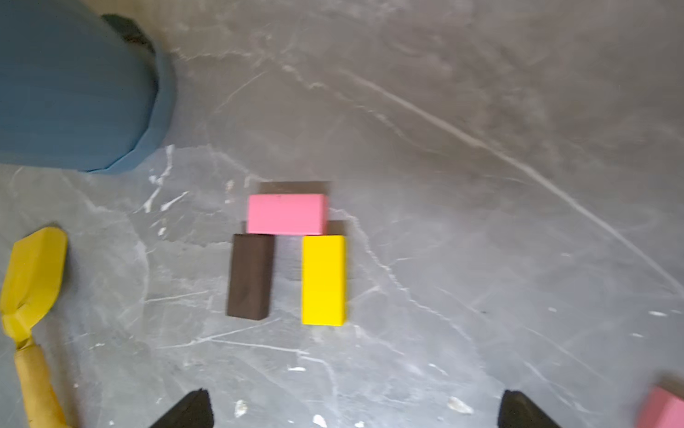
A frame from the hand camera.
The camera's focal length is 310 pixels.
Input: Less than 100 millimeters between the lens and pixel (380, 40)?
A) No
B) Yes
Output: A
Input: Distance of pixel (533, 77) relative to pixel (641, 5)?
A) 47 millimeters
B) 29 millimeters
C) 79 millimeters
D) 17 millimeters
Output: C
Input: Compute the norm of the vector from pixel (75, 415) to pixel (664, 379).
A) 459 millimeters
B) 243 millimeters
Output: A
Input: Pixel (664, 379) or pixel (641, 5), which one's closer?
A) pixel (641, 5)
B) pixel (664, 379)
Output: B
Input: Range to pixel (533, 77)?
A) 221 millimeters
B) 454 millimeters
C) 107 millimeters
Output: A
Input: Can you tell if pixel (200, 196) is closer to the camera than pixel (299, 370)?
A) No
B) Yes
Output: A
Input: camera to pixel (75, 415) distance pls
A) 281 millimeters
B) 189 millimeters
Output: A
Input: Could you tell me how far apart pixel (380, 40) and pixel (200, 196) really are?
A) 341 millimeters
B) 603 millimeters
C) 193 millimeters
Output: C
